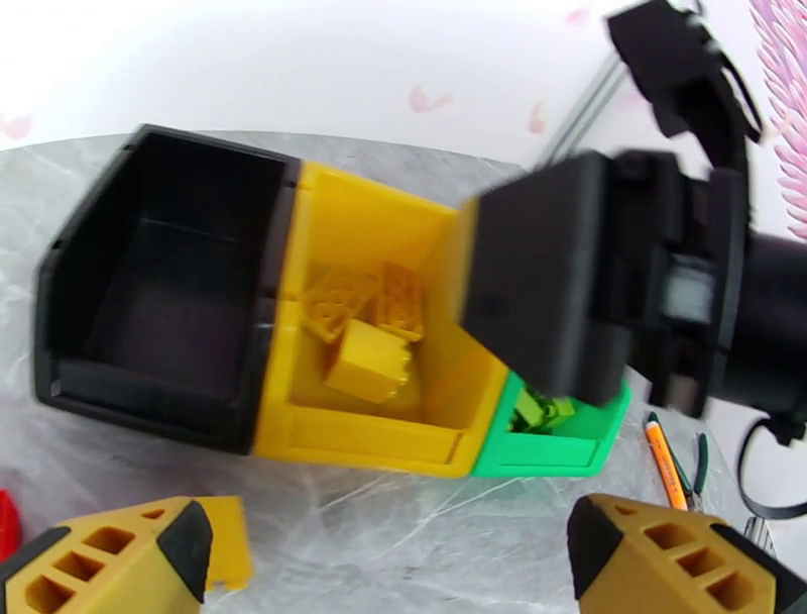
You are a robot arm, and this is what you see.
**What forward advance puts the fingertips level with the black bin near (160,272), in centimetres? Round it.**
Close to 18 centimetres.

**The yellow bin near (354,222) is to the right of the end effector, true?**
No.

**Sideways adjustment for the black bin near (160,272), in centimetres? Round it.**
Looks like 16 centimetres left.

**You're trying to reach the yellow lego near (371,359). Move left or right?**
For the yellow lego near (371,359), it's left.

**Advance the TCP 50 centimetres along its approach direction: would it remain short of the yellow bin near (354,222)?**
No.

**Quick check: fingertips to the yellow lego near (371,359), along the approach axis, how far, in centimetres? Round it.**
15 centimetres along the approach axis.

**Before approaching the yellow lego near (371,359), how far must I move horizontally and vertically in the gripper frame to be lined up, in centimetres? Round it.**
It's 1 centimetre left and 5 centimetres down.

